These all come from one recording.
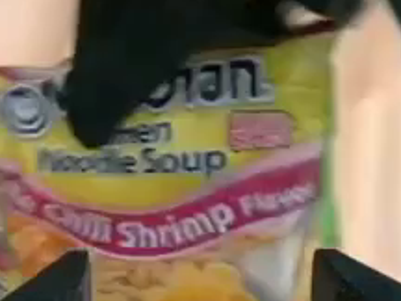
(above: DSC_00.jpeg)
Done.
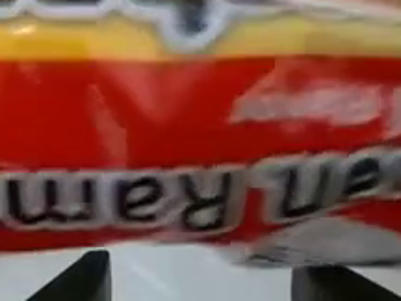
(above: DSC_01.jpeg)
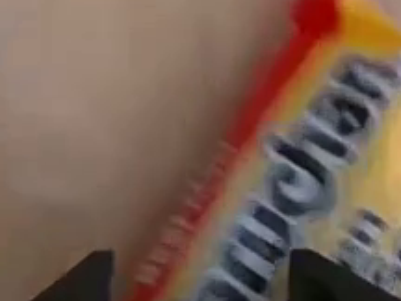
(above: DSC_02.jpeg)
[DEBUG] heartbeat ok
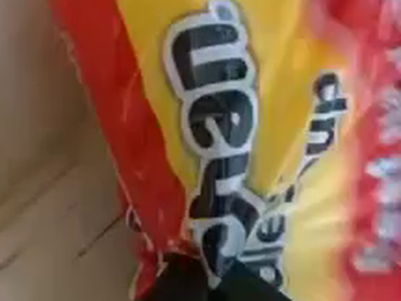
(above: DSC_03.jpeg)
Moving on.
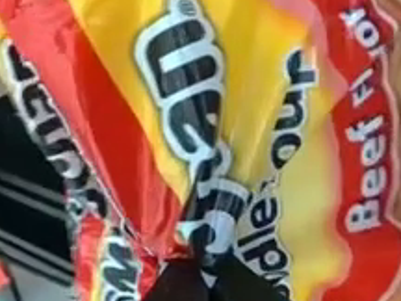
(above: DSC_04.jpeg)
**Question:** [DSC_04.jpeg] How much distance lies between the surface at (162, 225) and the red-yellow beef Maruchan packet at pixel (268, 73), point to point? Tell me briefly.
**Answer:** Around 3.2 cm, point to point.

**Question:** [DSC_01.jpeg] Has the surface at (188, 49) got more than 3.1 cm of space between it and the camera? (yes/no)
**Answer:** Yes.

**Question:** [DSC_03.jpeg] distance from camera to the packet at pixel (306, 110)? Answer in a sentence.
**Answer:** The packet at pixel (306, 110) sits about 10.0 cm away.

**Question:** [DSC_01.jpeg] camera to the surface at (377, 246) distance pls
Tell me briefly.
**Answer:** Approximately 7.3 cm.

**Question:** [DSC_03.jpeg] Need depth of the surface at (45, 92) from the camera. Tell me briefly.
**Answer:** Close to 10.9 cm.

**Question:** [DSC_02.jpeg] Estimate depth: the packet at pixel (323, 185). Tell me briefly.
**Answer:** Roughly 11.7 cm from the viewpoint.

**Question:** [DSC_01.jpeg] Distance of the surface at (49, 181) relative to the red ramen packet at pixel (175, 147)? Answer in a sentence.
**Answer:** That's roughly 1.3 cm.

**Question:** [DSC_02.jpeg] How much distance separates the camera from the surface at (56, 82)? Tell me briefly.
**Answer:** Somewhere near 12.1 cm.

